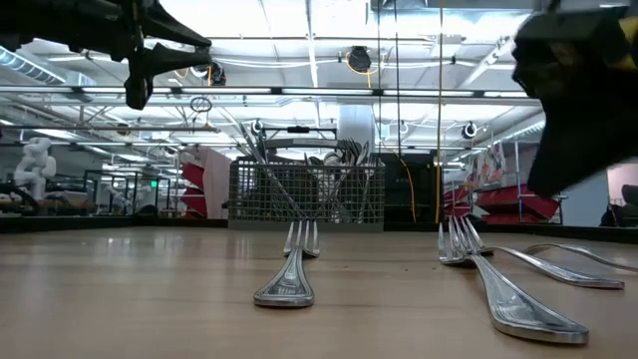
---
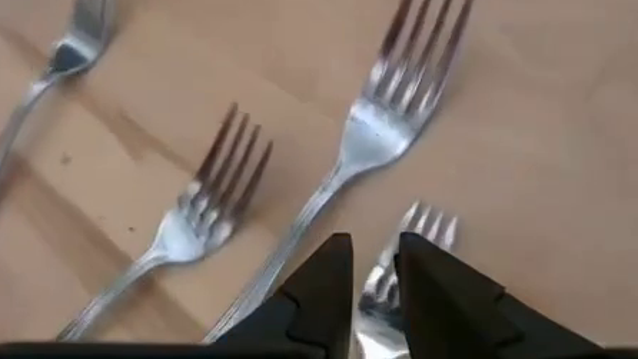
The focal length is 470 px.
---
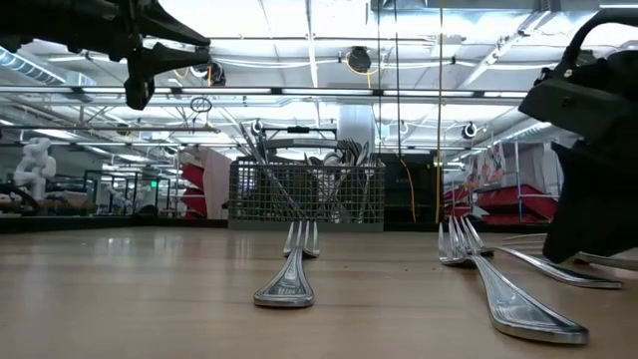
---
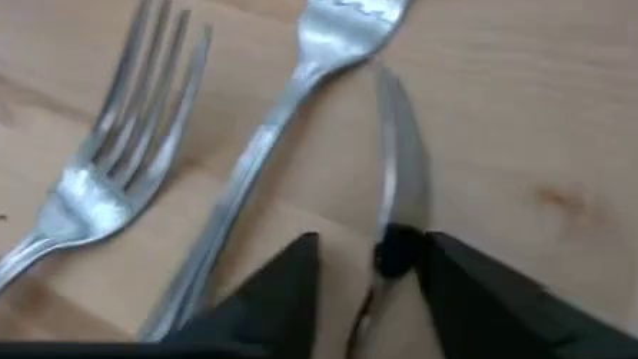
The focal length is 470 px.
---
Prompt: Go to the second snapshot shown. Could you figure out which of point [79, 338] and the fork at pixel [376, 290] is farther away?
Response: point [79, 338]

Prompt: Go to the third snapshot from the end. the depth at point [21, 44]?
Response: 25 centimetres

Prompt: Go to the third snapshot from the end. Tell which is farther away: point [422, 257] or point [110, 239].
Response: point [110, 239]

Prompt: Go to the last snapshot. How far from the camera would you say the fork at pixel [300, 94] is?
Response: 10 centimetres

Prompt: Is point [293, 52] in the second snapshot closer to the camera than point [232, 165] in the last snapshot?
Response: no

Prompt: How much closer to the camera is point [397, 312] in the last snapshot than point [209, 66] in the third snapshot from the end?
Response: 11 centimetres

